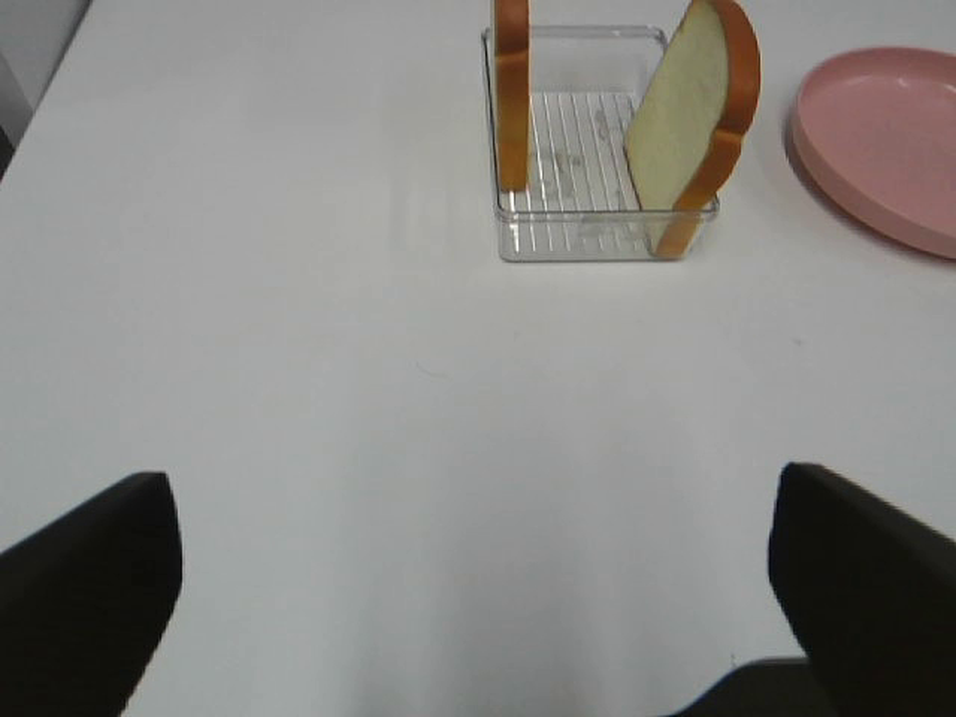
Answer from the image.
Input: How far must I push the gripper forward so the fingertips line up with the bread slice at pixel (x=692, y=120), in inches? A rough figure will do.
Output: 13
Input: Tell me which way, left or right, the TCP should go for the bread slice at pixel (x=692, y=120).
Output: right
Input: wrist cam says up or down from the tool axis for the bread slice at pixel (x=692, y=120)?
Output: up
